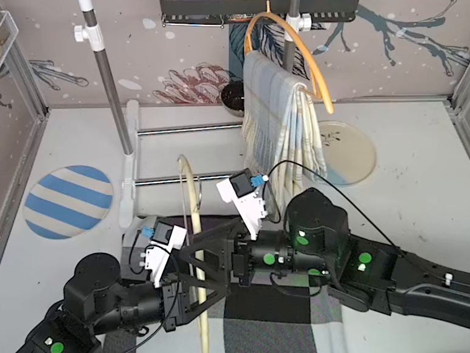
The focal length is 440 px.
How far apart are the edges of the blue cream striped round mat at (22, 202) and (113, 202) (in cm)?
21.4
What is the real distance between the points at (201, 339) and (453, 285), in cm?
36.0
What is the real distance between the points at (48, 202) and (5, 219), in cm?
13.1
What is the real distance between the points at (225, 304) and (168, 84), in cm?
62.9
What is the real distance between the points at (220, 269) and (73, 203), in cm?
56.2
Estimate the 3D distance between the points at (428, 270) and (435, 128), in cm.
76.8
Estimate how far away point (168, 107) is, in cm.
126.2
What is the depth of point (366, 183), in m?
1.062
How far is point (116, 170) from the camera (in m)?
1.081
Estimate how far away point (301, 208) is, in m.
0.541
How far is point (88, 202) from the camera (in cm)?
103.4
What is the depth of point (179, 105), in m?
1.261
